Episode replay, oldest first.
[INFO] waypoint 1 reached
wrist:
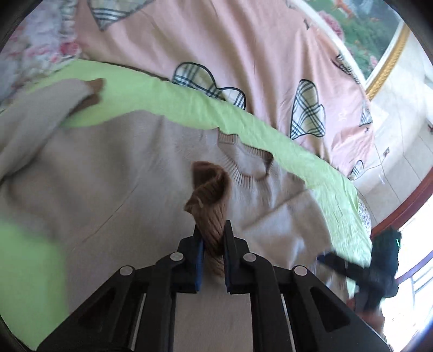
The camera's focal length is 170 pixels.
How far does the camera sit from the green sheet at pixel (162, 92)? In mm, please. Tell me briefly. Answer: Its depth is about 288 mm.
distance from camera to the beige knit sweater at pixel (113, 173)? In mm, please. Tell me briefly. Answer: 162 mm or so.
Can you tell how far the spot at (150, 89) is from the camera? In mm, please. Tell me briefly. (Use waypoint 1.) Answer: Estimated at 272 mm.
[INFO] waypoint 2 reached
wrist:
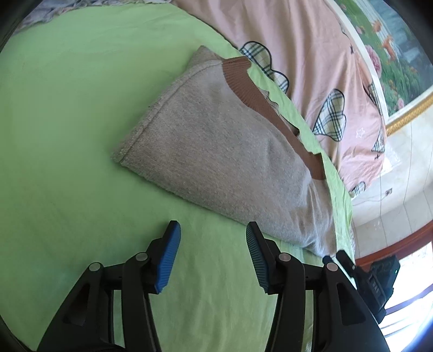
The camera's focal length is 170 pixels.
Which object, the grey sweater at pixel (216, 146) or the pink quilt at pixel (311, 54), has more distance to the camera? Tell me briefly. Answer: the pink quilt
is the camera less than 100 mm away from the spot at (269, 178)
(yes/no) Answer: no
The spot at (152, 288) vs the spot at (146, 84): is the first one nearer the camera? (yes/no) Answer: yes
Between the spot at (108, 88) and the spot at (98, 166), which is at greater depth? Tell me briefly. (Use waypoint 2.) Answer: The spot at (108, 88), by depth.
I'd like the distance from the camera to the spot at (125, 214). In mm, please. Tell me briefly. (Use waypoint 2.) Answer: Somewhere near 95 mm.
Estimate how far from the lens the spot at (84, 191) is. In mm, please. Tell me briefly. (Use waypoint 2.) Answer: 83 mm, roughly.
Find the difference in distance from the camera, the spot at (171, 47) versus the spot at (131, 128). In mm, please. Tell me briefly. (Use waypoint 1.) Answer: 77 mm behind.
